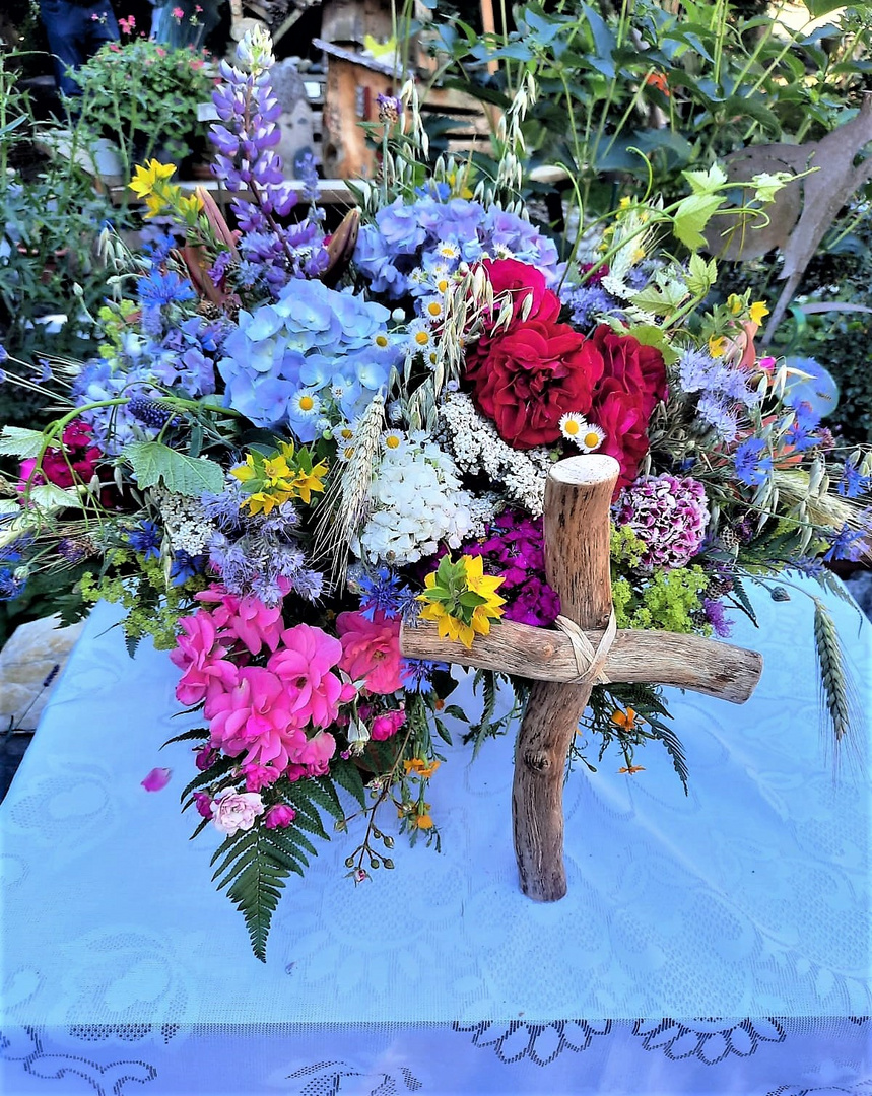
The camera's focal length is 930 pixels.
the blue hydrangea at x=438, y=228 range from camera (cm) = 64.0
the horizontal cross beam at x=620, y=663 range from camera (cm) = 60.5
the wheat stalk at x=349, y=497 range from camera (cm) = 53.8
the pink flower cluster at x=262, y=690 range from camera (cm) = 58.8
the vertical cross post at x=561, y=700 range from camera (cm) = 63.0
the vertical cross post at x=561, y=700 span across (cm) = 3.3
